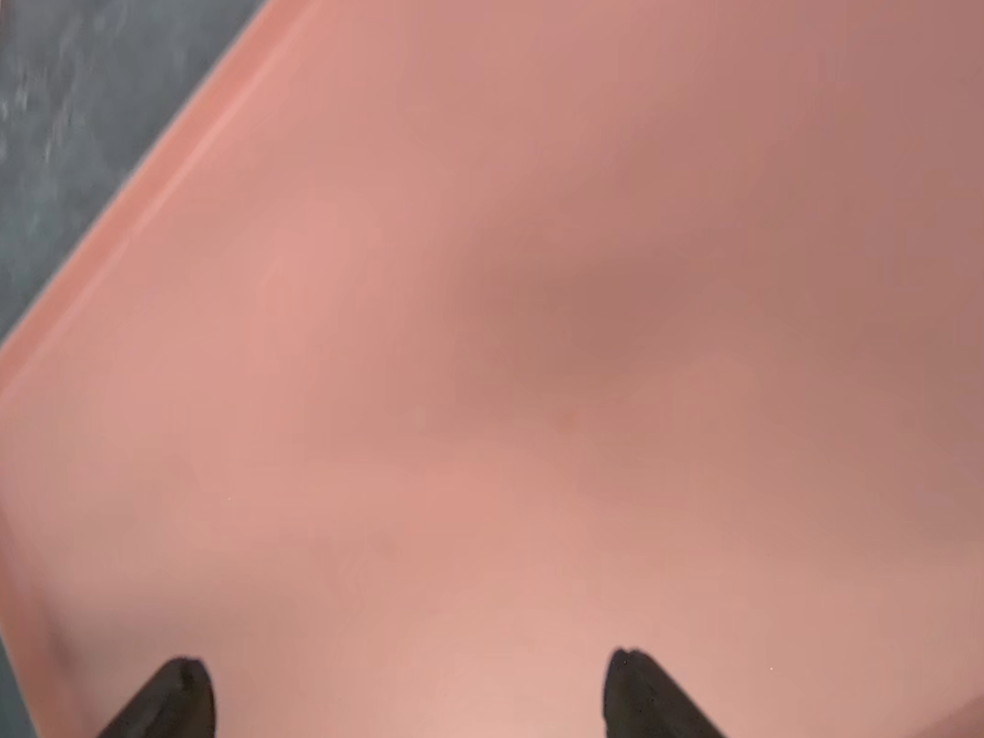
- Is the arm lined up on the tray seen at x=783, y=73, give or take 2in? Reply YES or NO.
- NO.
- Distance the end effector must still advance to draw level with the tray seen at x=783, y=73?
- 10.6cm.
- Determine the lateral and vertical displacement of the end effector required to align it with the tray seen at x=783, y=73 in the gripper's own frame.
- 9.9cm to the right / 7.2cm up.
